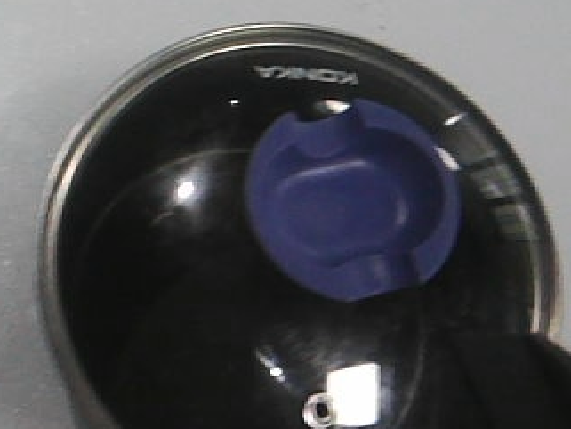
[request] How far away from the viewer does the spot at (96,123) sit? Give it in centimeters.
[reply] 28.9 centimeters.
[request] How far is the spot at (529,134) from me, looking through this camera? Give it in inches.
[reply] About 17.0 inches.
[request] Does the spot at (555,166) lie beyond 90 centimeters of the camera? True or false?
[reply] false
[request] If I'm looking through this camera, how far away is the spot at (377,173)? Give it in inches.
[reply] It's roughly 10.0 inches from the lens.
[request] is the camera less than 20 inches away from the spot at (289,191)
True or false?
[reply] true
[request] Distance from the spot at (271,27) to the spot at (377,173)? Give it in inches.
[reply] 3.6 inches
